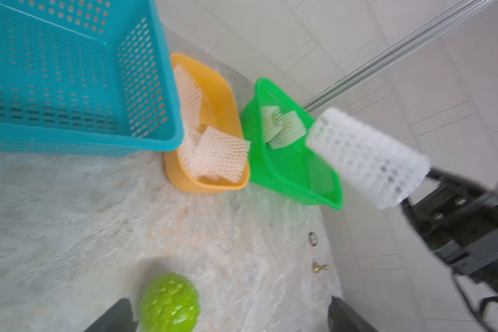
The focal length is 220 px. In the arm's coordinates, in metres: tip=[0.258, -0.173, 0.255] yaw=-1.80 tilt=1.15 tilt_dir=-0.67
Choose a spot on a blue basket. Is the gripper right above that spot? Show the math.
Blue basket: pixel (49, 73)
Spot straight below the gripper: (86, 308)
Error right in the picture ~ -0.119 m
Error up in the picture ~ 0.259 m
Picture right, in the arm's axes = (cos(yaw), sin(yaw)) = (cos(-1.80), sin(-1.80)) = (-0.227, -0.974)
Picture up, in the arm's axes = (-sin(yaw), cos(yaw)) = (0.974, -0.227)
Move = error right * picture right + error up * picture up = -0.119 * (-0.227, -0.974) + 0.259 * (0.974, -0.227) = (0.279, 0.057) m
New position = tip + move = (0.258, -0.173) + (0.279, 0.057) = (0.537, -0.116) m
Length of the move = sqrt(0.279**2 + 0.057**2) = 0.285 m
Lined up (within 0.02 m)? 0.285 >= 0.02, so no
